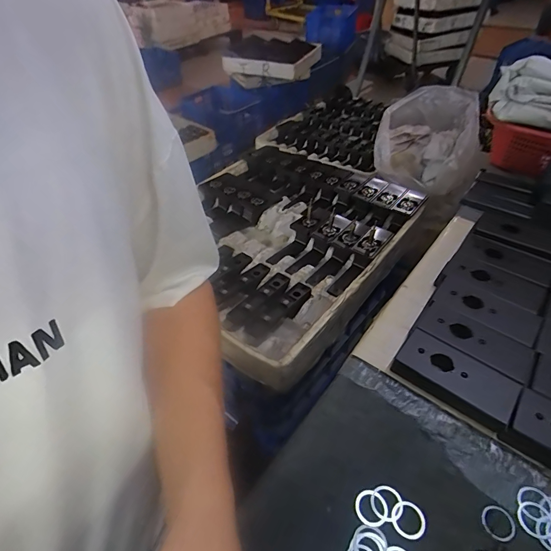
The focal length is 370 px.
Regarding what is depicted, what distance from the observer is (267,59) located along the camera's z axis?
2.419 m

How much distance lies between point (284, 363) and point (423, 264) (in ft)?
0.786

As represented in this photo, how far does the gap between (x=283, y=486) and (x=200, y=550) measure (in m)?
0.124

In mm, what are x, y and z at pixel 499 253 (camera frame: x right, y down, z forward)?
(287, -29, 478)

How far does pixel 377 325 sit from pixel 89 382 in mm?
315

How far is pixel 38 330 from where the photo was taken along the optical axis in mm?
199

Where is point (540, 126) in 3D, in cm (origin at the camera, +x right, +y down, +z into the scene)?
(41.5, -23.3, 58.2)

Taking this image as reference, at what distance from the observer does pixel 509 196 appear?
0.611m

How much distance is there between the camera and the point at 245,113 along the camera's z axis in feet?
8.104

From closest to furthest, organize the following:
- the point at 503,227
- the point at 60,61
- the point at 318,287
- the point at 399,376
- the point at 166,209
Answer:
the point at 60,61
the point at 166,209
the point at 399,376
the point at 503,227
the point at 318,287

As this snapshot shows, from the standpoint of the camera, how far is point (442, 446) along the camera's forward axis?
334 mm

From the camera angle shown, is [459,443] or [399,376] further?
[399,376]

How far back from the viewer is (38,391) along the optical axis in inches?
8.15

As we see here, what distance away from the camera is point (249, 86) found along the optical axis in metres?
2.640

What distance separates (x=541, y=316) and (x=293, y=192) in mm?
674

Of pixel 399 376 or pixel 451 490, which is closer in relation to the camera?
pixel 451 490

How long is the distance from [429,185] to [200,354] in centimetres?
98.6

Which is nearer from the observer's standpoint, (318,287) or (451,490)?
(451,490)

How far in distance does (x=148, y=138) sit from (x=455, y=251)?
41.1cm

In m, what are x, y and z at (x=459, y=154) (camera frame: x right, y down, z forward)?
(0.558, -0.368, 1.127)

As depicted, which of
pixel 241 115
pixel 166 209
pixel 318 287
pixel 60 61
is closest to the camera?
pixel 60 61

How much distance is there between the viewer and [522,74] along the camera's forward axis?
1.925 feet

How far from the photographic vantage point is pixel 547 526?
0.289m
